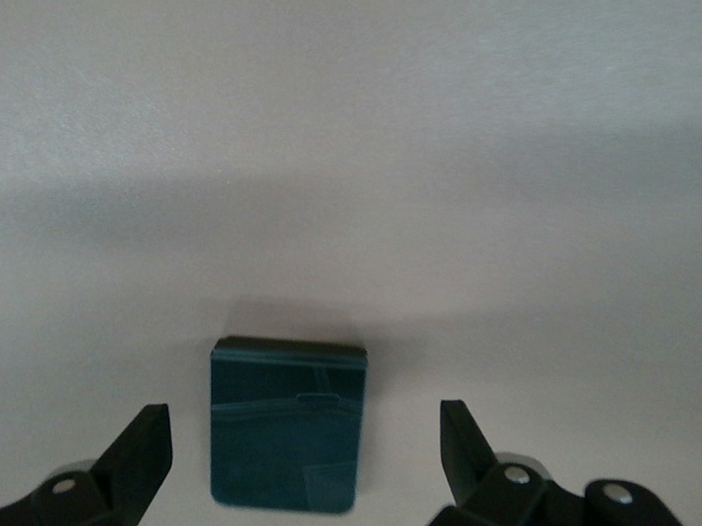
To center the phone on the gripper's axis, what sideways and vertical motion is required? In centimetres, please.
1.1 cm left and 2.9 cm down, then it's aligned.

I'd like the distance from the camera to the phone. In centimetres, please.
21.0 cm, roughly.

